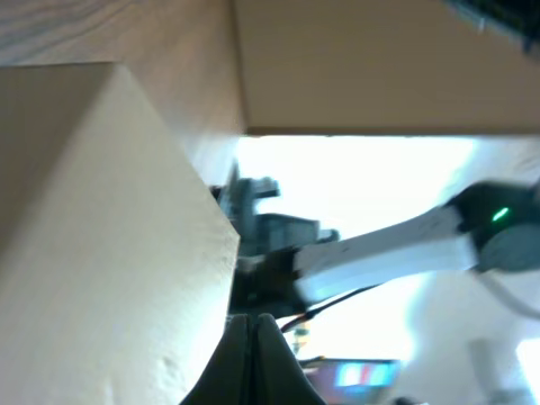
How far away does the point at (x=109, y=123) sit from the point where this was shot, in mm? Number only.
129
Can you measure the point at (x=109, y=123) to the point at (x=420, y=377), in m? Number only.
3.648
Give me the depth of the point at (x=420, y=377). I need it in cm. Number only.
315.3
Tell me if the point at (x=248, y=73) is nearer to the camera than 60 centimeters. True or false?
False
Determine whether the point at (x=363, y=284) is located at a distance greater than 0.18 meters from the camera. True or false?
True
